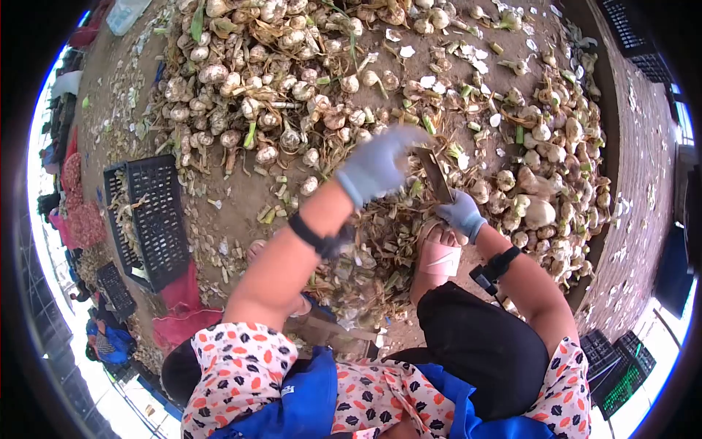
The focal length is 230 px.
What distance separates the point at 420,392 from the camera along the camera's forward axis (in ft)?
0.520

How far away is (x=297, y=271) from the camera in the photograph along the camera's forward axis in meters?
0.289

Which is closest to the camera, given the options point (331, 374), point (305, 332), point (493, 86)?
point (331, 374)

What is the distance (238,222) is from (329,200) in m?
0.447

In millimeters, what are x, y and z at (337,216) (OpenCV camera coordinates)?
(-32, -7, 297)

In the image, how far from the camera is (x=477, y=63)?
0.391m

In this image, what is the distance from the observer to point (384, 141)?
0.284 metres

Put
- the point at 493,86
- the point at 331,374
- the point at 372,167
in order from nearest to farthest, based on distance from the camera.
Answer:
the point at 331,374
the point at 372,167
the point at 493,86

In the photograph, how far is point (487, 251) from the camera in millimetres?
371

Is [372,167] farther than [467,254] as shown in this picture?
No

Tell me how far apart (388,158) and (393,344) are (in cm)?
63.9

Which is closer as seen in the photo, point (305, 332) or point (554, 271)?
point (554, 271)

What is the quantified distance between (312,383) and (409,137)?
32.4cm

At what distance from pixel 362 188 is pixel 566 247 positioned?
539mm

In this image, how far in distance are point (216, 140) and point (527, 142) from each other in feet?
2.712

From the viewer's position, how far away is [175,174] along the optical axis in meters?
0.564

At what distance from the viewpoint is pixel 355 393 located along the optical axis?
0.176m

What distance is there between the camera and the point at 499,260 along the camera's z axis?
13.48 inches

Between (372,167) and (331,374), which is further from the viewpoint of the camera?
(372,167)

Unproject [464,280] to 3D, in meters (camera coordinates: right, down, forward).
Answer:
(0.288, 0.164, 0.569)

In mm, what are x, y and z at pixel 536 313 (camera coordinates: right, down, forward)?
(284, 150, 259)

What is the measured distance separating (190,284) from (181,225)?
0.813 ft

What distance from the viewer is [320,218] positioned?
0.292 metres
